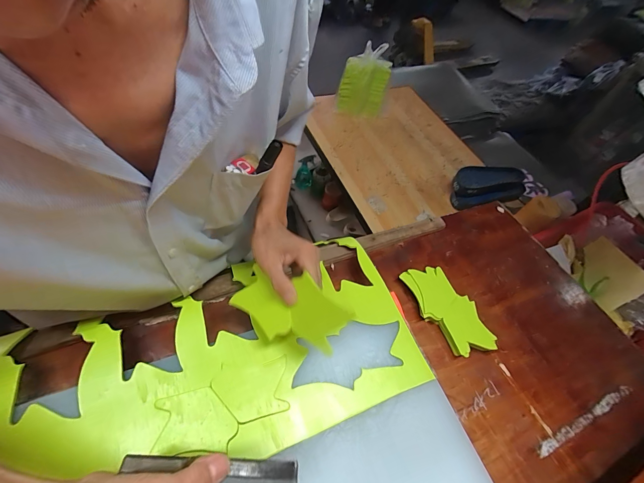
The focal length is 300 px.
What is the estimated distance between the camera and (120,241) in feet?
0.95

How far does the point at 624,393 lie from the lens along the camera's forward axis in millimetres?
518

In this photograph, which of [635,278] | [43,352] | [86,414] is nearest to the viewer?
[86,414]

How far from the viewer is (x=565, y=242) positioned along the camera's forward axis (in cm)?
88.0

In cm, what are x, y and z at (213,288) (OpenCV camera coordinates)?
(-17.6, 7.7, 49.4)

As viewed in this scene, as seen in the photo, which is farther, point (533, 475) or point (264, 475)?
point (533, 475)

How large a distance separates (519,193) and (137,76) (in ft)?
3.97

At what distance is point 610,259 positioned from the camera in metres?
0.83

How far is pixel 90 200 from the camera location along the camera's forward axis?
24.1cm

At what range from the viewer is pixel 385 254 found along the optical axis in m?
0.62

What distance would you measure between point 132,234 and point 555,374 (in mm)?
673

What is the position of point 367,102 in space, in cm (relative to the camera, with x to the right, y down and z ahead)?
(18.5, -56.5, 124.1)

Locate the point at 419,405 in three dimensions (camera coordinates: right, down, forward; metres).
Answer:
(0.135, 0.227, 0.422)

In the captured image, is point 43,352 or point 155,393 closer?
point 155,393

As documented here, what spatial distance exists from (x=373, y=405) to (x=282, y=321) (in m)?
0.17

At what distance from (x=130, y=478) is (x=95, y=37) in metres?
0.31

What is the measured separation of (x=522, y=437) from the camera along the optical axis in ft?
1.52

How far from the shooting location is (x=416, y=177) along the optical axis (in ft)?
3.69

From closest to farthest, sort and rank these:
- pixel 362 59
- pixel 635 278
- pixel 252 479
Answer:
pixel 252 479 < pixel 635 278 < pixel 362 59

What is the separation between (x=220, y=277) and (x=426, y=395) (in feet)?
1.17

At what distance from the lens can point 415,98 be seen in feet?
4.54

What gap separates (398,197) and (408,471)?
0.80 meters

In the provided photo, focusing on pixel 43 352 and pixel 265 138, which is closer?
pixel 265 138
